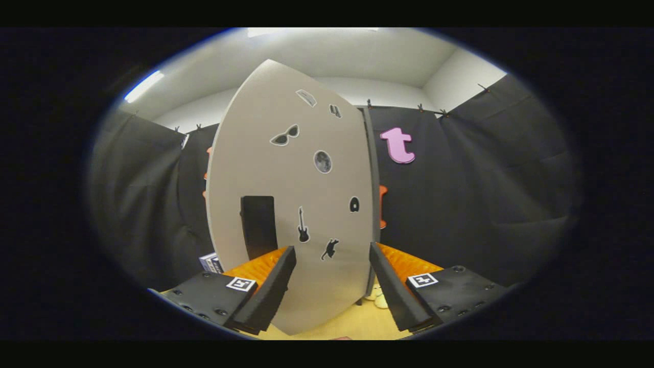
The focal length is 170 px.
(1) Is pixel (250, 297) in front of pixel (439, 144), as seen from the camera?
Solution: yep
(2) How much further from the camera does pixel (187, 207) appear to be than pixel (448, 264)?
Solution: 0.180 meters
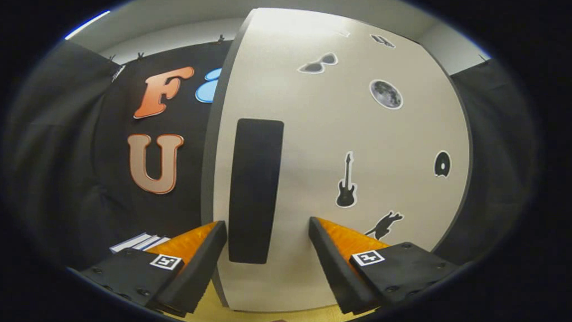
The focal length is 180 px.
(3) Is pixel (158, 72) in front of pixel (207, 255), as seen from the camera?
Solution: nope
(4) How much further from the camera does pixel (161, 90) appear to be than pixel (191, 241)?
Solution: 0.652 meters
